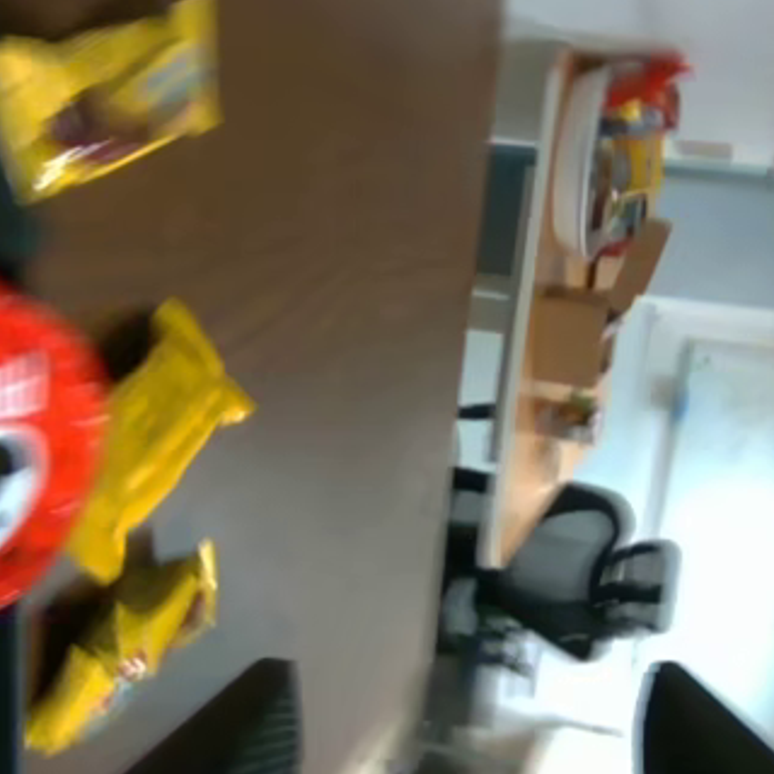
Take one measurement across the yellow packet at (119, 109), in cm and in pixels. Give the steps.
True span ≈ 4.8 cm
Opposite edges: (91, 33), (137, 158)
Span in the image = √((137 − 91)² + (158 − 33)²) = 133 px
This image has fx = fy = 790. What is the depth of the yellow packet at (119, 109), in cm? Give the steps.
Depth = focal length × true span ÷ span in the image = 790 × 4.8 ÷ 133 = 28.5 cm
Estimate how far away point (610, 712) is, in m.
3.015
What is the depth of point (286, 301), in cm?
47.3
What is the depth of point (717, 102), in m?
1.384
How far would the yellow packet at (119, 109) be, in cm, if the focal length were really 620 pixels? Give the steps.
Depth = focal length × true span ÷ span in the image = 620 × 4.8 ÷ 133 = 22.4 cm
